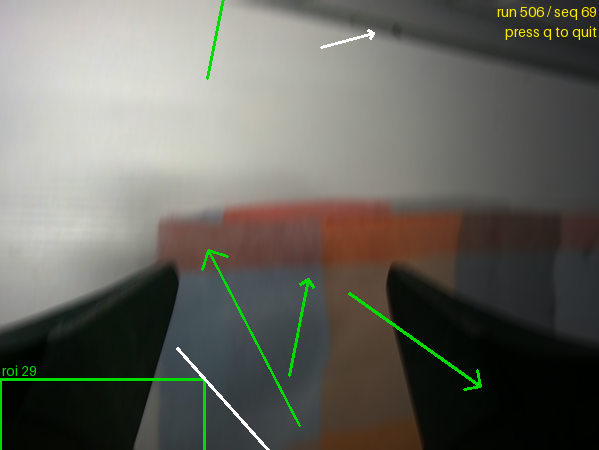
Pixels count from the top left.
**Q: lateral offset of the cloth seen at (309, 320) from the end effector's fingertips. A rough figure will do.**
13 millimetres to the right

